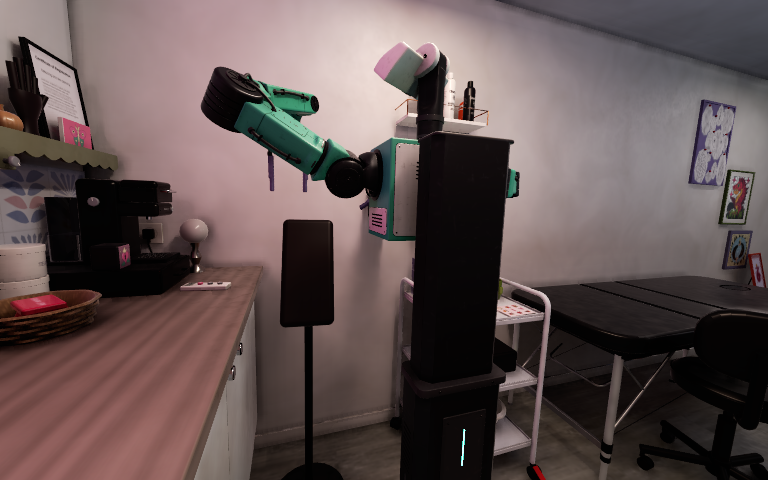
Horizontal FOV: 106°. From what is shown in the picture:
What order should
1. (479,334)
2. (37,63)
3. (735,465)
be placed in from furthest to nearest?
(735,465), (37,63), (479,334)

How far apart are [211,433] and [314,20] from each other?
1511mm

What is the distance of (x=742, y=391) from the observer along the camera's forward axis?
1.143 metres

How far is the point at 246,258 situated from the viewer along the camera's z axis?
1.315 meters

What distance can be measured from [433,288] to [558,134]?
1.725 m

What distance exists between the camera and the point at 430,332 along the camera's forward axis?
1.777ft

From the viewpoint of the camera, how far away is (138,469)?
0.324m

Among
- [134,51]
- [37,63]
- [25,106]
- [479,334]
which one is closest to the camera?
[479,334]

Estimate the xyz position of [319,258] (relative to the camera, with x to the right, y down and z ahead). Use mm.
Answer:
(-229, 66, 1041)

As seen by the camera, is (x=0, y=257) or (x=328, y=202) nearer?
(x=0, y=257)

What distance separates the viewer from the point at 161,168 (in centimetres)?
117.4

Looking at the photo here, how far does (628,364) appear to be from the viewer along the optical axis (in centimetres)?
223.9

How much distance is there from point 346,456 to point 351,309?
0.689 m

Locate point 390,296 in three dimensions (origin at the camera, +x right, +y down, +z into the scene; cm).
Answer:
(3.5, 30.1, 155.9)

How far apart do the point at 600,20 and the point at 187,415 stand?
96.89 inches

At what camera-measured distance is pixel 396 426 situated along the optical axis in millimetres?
1559

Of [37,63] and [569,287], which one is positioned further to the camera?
[569,287]

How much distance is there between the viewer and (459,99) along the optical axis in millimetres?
1536

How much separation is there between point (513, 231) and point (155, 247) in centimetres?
180.3

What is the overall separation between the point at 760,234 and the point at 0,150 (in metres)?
4.633

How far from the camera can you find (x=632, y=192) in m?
2.028

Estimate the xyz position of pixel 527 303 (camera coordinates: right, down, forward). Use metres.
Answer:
(0.766, 0.339, 1.563)
